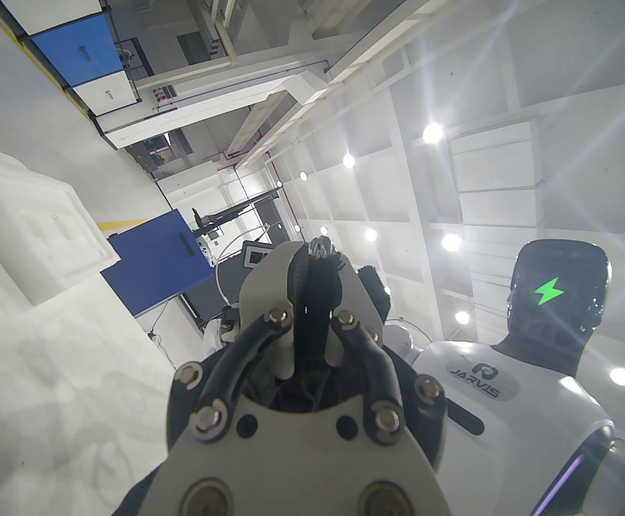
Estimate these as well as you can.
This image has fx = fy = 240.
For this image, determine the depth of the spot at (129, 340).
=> 48.2 cm
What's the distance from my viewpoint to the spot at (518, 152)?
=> 242.2 cm
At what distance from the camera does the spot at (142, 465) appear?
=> 30.5 cm
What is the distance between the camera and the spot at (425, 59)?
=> 277.7 cm
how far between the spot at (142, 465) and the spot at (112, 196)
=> 382.6 cm
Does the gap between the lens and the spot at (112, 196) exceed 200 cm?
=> yes
